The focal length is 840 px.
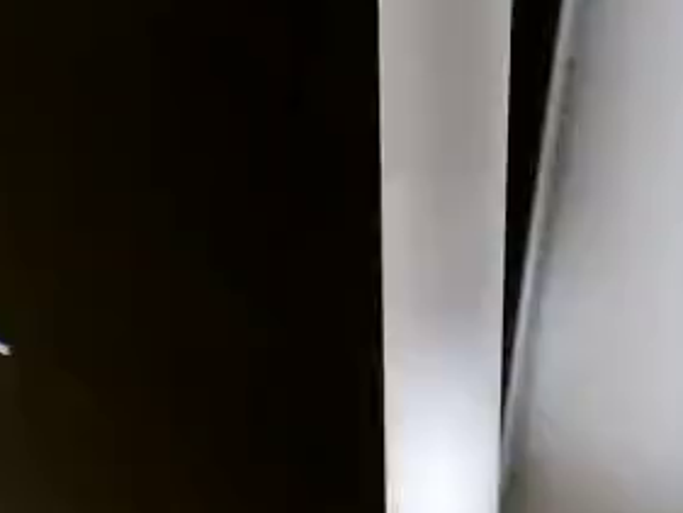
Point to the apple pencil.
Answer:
(443, 212)

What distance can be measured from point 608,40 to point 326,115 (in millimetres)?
39

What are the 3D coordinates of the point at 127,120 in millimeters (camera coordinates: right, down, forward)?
(-37, -24, 149)

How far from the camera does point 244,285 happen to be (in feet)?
0.47

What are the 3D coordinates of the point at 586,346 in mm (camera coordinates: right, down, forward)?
(36, 13, 126)

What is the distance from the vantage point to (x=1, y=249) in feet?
0.60

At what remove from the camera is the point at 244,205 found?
0.454 ft

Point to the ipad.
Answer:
[74, 93]

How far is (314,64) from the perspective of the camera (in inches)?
4.91

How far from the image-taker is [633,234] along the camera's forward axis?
11.9 centimetres

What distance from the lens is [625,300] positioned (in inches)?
4.78

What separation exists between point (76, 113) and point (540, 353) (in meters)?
0.09

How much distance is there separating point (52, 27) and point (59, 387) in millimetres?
76

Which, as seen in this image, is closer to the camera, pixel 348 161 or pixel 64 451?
pixel 348 161

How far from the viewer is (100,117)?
6.02 inches

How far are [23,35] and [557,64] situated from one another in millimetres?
98

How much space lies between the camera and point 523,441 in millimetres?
136

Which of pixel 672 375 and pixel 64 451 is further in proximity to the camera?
pixel 64 451
